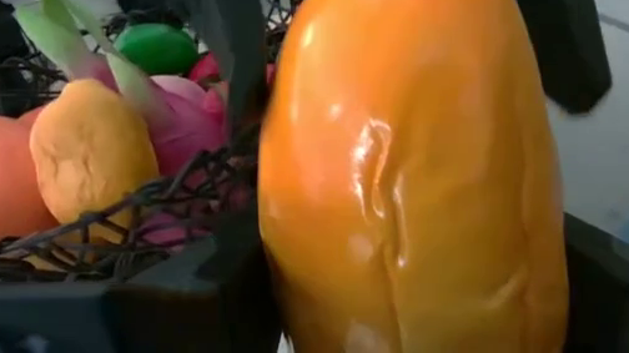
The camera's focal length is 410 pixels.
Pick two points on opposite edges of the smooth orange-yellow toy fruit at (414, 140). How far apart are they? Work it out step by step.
True size ≈ 5.9 cm
Endpoints: (261, 140), (552, 140)
Size in pixels = 552 − 261 = 291 px
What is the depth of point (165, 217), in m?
0.176
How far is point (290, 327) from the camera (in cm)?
8.6
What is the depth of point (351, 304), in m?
0.078
